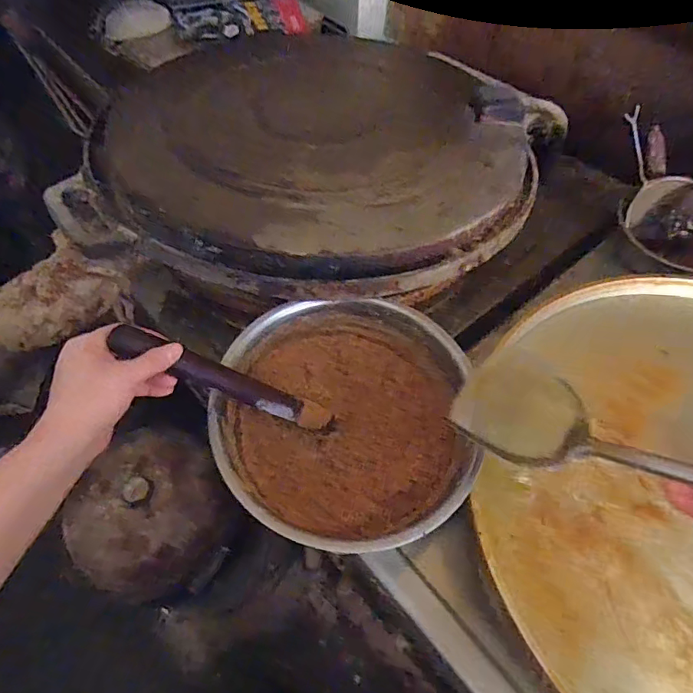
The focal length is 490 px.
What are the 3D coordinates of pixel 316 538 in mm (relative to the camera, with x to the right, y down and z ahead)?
(-27, 173, 443)

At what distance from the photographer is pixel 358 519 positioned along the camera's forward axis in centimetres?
48.7

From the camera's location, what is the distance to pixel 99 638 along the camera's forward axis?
2.083 ft

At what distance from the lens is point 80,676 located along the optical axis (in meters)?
0.606

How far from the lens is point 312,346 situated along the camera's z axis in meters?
0.585

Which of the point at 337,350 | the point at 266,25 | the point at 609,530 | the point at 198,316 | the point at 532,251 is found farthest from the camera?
the point at 266,25

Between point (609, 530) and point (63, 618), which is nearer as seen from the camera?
point (609, 530)

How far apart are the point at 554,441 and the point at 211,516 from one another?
0.537 metres

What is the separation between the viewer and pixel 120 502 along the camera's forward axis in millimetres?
720

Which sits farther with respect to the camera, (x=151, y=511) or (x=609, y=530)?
(x=151, y=511)

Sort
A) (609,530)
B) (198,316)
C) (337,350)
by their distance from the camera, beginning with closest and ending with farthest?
(609,530), (337,350), (198,316)

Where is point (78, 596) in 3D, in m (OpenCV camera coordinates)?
(-0.351, 0.327, 0.643)

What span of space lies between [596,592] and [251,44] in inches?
39.20

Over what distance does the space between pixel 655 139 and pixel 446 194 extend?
377mm

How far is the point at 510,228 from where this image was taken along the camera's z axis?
2.065ft

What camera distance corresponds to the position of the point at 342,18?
1.069 metres

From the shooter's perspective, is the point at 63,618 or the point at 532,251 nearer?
the point at 63,618

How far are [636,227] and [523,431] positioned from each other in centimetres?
49.2

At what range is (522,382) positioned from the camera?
0.464 meters

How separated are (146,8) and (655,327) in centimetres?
107.7

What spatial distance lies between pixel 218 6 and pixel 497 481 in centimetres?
107.6

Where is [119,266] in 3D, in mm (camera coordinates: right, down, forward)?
(-268, -94, 579)

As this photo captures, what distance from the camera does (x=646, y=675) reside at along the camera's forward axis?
0.423 meters
